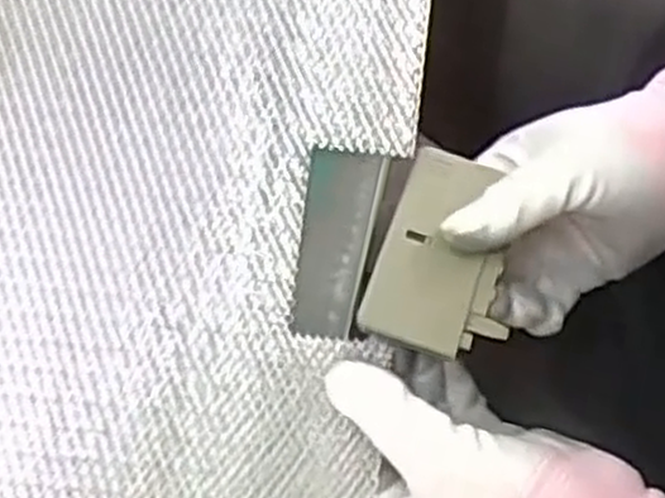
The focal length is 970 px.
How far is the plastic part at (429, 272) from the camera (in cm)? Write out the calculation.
Edges: (433, 147), (433, 355)
Real span ≈ 8.5 cm
Apparent span = 355 − 147 = 208 px
Distance from the camera = focal length × real span ÷ apparent span = 970 × 8.5 ÷ 208 = 39.6 cm
